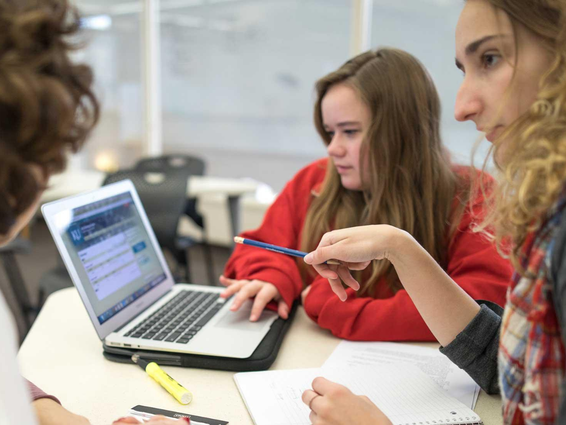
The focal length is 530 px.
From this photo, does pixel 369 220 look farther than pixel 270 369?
Yes

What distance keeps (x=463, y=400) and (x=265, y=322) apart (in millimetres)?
413

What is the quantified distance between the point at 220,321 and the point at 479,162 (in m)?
0.73

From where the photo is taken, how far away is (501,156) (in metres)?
0.70

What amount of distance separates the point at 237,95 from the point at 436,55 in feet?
5.68

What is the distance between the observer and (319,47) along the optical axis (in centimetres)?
389

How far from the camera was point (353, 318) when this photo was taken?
1.07 meters

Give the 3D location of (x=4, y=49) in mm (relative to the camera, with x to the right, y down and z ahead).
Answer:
(-275, -161, 526)

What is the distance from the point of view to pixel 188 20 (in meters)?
4.68

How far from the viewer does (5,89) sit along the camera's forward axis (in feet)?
1.68

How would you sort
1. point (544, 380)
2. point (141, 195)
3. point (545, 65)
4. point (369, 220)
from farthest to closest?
point (141, 195) > point (369, 220) > point (545, 65) > point (544, 380)

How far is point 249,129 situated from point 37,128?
396 centimetres

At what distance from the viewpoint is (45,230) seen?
4973 mm

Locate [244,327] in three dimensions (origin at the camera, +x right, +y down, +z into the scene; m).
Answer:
(-0.08, 0.23, 1.05)

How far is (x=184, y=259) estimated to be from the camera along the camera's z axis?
2586mm

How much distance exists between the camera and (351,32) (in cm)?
372

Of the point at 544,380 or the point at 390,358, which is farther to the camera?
the point at 390,358

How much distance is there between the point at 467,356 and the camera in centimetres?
85

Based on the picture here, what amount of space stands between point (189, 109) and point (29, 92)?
4413mm

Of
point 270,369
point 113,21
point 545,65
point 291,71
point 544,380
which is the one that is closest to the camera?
point 544,380

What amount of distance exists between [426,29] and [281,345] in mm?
2930

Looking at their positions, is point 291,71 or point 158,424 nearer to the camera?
point 158,424

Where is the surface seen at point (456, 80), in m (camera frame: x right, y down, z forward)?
(1.10, -0.84, 3.38)
